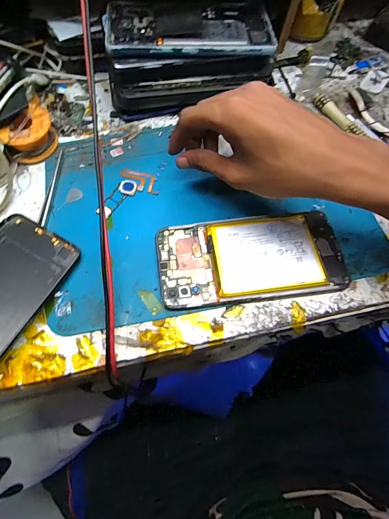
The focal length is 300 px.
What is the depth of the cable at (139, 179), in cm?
29.5
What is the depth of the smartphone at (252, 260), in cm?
25.5
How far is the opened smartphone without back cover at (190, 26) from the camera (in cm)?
28.6
